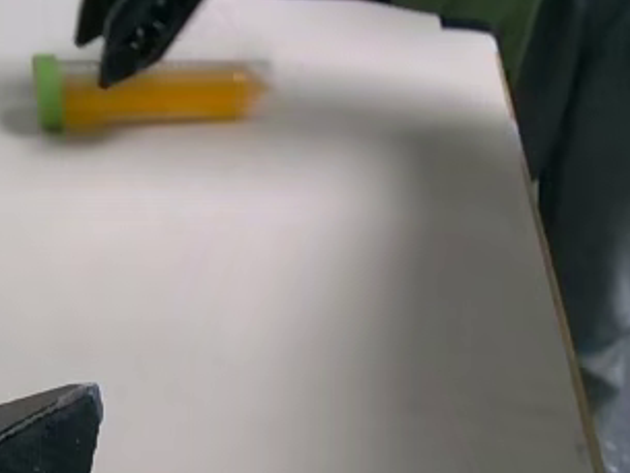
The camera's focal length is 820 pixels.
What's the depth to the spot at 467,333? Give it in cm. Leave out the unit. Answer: 28.6
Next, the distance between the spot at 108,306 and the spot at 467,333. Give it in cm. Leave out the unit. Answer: 12.6
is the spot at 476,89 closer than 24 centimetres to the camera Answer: No.
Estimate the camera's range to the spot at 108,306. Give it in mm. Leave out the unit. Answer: 281
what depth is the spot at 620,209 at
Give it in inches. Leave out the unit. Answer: 34.5
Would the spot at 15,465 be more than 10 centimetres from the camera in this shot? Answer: No.
